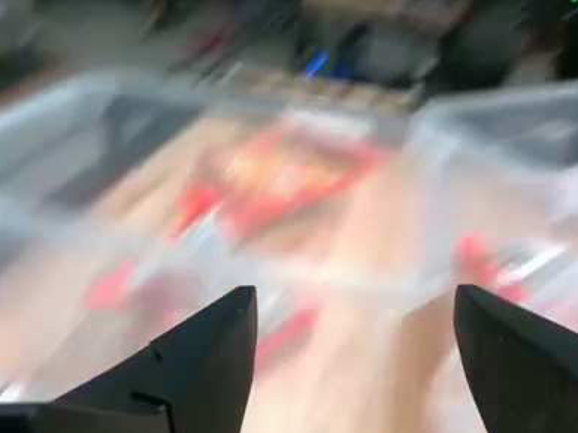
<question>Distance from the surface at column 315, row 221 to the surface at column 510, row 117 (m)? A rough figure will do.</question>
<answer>Around 0.22 meters</answer>
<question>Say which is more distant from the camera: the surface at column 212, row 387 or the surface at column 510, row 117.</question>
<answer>The surface at column 510, row 117</answer>
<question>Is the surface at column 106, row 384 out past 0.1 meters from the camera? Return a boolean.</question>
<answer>False</answer>
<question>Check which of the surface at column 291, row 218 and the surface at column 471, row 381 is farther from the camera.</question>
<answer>The surface at column 291, row 218</answer>
